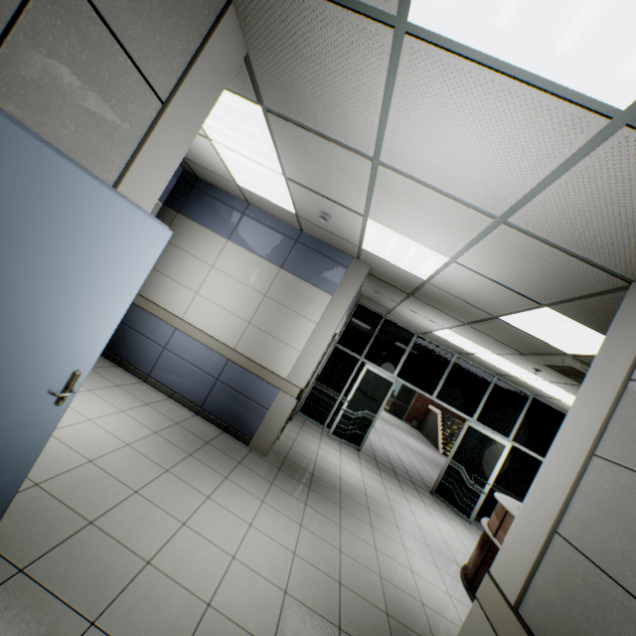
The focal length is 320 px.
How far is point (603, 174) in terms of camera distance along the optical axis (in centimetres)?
155

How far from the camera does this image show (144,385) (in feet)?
16.0

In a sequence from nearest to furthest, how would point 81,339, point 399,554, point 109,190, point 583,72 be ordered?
point 583,72 < point 109,190 < point 81,339 < point 399,554

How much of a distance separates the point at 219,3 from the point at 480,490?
8.65 m

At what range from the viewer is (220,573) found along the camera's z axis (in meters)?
2.41

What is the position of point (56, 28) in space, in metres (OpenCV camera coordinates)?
(-0.95, -1.05, 1.15)

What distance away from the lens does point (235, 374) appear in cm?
491

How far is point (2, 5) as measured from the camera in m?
1.01

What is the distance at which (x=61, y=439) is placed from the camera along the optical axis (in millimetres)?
2859

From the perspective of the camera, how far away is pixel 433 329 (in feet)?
22.1

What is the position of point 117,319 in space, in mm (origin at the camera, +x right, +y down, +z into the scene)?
(-1205, 9, 1914)

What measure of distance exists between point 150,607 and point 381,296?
553 centimetres

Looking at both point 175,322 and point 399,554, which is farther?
point 175,322

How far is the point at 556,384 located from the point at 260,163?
6096 millimetres

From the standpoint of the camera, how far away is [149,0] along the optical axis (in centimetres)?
139

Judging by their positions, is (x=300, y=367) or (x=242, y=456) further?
(x=300, y=367)

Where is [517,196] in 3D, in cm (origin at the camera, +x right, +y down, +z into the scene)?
(124, -76, 198)

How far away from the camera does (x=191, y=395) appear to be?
4930mm

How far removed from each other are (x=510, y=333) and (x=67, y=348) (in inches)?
192

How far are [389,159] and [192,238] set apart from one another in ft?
12.7

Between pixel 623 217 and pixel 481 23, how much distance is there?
1.27m

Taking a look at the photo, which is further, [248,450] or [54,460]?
[248,450]

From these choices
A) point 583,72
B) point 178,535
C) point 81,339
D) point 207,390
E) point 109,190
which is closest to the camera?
point 583,72
